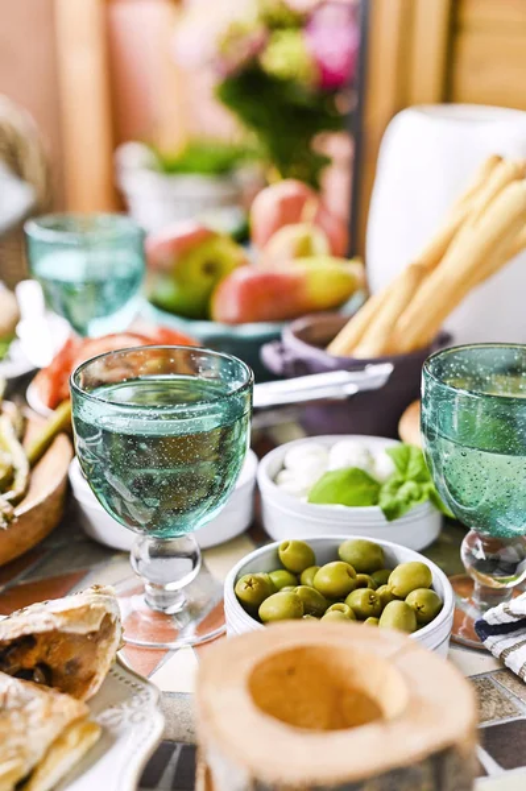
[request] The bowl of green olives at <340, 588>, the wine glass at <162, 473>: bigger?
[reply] the wine glass
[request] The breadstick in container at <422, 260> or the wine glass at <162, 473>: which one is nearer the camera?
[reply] the wine glass
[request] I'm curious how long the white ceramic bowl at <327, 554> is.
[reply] 0.10 meters
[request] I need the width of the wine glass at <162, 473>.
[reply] 0.07 meters
